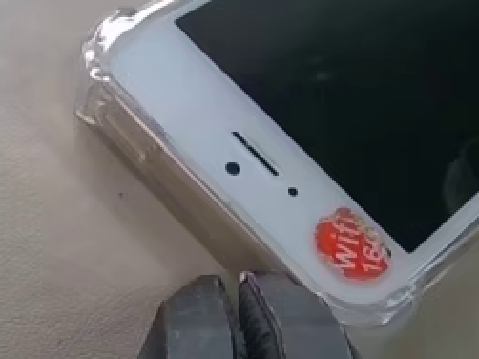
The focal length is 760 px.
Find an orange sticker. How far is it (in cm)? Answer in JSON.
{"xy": [350, 243], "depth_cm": 10.6}
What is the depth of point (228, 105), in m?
0.11
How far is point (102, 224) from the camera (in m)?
0.11
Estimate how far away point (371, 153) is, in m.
0.11
